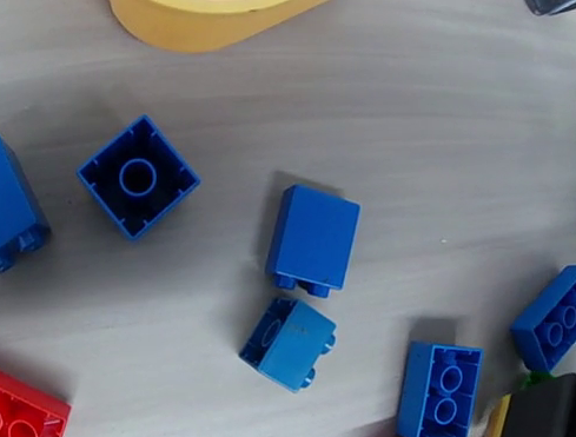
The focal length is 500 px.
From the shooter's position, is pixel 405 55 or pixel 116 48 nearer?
pixel 116 48

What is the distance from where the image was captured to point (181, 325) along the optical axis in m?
0.201

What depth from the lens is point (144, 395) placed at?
0.192 metres

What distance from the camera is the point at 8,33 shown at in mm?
187

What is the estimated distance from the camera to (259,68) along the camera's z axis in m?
0.226

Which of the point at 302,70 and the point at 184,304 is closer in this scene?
the point at 184,304

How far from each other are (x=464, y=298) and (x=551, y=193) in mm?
100

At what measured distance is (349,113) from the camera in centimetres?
23.8

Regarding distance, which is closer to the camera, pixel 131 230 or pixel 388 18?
pixel 131 230

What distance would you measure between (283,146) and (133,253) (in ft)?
0.268

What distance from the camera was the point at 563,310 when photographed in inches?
9.67

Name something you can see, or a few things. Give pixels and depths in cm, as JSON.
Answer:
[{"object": "worktop", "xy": [430, 87], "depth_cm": 25.7}]

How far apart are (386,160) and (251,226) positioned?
7.7 cm

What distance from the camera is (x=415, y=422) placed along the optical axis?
8.36 inches

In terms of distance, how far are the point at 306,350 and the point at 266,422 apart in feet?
0.162

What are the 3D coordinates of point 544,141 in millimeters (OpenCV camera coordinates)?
(164, -52, 285)

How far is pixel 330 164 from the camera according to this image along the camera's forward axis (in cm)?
23.2

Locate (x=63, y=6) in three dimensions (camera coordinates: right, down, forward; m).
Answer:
(-0.105, -0.101, 0.197)
